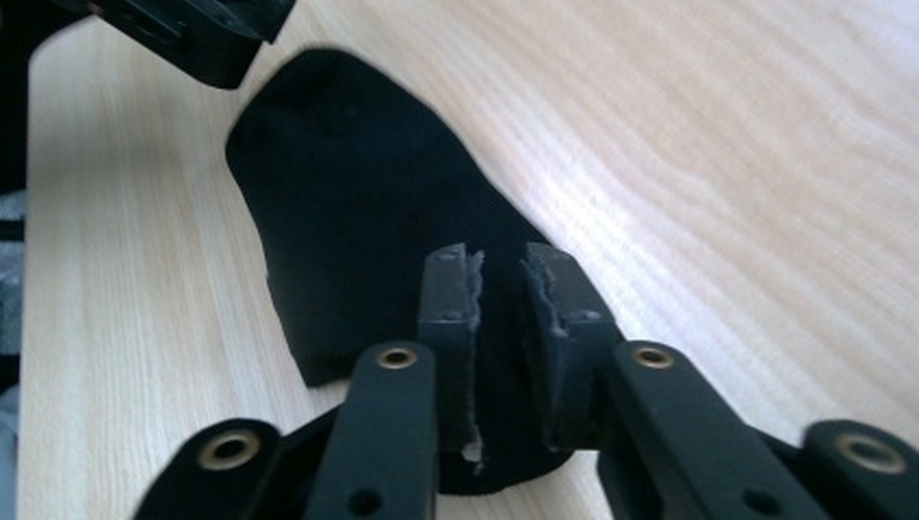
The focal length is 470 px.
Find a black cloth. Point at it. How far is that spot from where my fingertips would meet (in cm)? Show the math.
Where the fingertips would meet: pixel (495, 287), depth: about 11.2 cm
Black cloth: pixel (369, 191), depth: about 18.1 cm
Forward = object depth - fingertip depth = 18.1 - 11.2 = 6.9 cm
Right of the fingertips: about -4.3 cm
Down from the fingertips: about -3.3 cm
Distance = sqrt(forward^2 + right^2 + down^2) = sqrt(6.9^2 + (-4.3)^2 + (-3.3)^2) = 8.8 cm
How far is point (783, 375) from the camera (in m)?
0.130
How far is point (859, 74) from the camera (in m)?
0.173
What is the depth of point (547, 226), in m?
0.168
